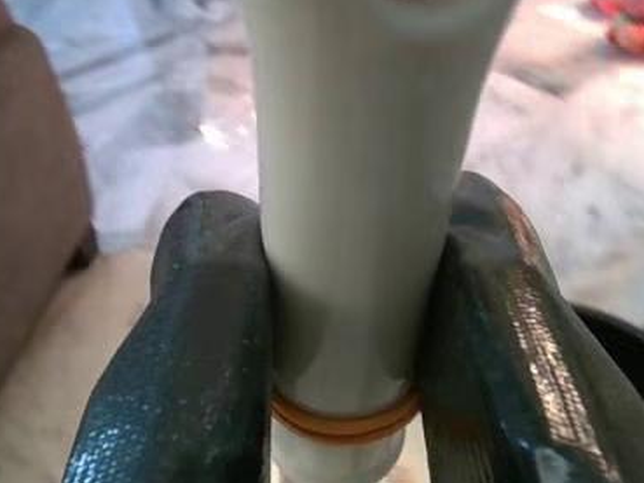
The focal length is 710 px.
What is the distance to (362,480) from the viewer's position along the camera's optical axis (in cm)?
10.9

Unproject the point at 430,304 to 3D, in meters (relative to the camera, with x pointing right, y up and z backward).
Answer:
(0.012, -0.007, -0.084)

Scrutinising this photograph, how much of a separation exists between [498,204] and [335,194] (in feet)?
0.108

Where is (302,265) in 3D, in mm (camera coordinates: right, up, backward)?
(-2, -3, -77)

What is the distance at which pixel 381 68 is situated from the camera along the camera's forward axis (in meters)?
0.061

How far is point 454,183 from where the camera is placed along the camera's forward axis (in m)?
0.076

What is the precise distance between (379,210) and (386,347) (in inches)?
0.88

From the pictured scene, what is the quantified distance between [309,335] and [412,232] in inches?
0.77

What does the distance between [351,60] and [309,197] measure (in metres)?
0.015

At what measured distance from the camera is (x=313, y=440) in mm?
98

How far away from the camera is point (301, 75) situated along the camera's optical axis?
0.062 m

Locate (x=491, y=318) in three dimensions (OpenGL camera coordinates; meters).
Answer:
(0.016, -0.007, -0.070)

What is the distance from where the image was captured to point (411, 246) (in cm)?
7.5

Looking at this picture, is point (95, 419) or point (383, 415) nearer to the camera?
point (95, 419)

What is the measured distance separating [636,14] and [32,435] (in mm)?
1301

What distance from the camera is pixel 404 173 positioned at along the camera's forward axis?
2.67 inches

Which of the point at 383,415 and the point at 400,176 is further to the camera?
the point at 383,415

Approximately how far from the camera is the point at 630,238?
1.075 meters

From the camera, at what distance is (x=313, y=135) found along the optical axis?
6.5 centimetres

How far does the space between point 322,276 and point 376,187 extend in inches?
0.54
